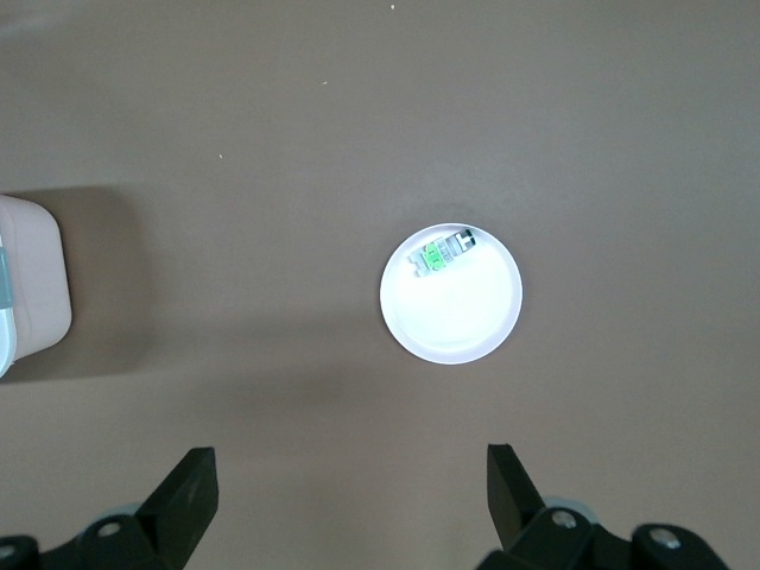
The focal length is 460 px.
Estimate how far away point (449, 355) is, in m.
0.611
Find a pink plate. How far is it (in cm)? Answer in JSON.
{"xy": [457, 321], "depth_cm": 61.4}
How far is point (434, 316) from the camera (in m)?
0.614
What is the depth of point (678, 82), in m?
0.583
